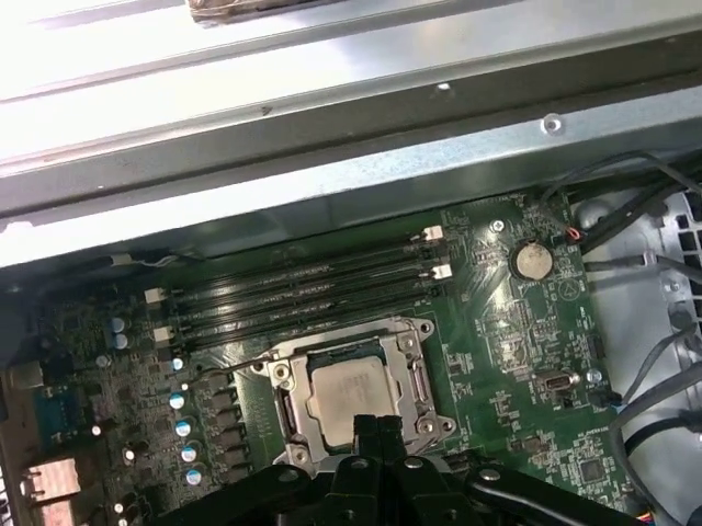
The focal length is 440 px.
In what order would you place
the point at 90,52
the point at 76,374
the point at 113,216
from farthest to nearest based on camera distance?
the point at 90,52 > the point at 76,374 > the point at 113,216

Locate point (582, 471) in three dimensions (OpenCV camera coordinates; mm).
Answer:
(132, 115, 242)

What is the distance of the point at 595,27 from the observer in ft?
0.885

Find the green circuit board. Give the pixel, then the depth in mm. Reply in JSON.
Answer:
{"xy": [516, 351], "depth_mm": 242}

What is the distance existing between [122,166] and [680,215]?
0.285 m

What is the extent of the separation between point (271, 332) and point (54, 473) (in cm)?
12.1

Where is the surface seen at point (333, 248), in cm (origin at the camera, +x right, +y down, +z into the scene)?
(-0.8, -1.1, 23.9)

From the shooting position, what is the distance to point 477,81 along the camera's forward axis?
0.302 feet

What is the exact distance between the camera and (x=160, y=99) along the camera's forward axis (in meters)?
0.264

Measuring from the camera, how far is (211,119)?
10.53 inches

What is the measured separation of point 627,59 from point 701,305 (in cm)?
22.1

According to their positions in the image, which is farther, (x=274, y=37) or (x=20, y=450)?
(x=274, y=37)

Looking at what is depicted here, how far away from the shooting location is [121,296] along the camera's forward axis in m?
0.237

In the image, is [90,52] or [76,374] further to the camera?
[90,52]

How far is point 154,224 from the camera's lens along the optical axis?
91mm

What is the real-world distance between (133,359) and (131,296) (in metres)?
0.035

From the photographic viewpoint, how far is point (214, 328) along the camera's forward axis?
23.6cm

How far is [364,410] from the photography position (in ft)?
0.756
